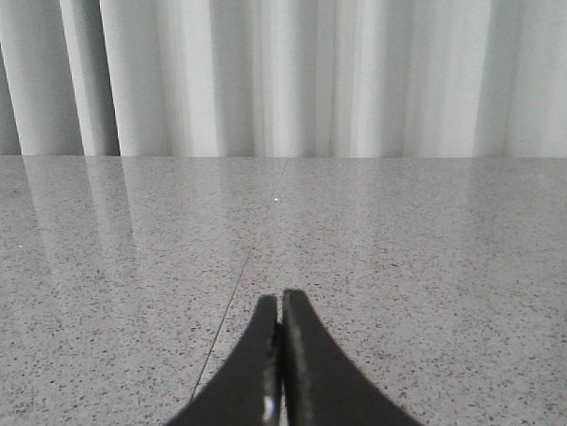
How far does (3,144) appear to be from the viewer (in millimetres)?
799

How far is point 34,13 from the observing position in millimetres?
706

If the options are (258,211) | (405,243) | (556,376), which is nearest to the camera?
(556,376)

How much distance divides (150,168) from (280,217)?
0.283 meters

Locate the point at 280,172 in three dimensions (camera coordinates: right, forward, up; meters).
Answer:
(-0.004, 0.653, 0.058)

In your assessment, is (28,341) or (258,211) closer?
(28,341)

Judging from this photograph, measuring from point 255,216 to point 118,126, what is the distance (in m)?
0.374

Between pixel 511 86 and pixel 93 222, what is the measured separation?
0.614 metres

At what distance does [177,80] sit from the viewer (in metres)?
0.725

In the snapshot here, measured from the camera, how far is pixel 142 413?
0.778 ft

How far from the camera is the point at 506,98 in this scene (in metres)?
0.699

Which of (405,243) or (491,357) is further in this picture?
(405,243)

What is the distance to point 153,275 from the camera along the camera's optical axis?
372 mm

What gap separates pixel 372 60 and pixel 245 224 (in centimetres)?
35.2

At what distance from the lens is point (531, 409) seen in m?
0.238

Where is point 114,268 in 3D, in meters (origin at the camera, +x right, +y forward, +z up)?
(-0.142, 0.386, -0.046)

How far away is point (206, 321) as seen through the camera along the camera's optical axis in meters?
0.311

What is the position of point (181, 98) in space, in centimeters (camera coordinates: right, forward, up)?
(-16.3, 73.2, 18.4)

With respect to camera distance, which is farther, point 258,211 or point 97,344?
point 258,211

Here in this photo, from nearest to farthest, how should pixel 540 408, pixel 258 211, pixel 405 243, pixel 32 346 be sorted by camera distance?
pixel 540 408 < pixel 32 346 < pixel 405 243 < pixel 258 211

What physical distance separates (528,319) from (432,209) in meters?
0.206

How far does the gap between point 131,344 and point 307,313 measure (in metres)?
0.222

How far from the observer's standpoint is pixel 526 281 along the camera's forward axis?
1.166 feet
